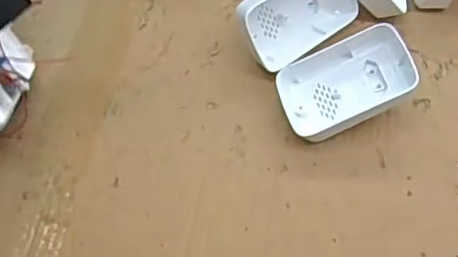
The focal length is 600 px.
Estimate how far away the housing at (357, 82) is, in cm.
44.5
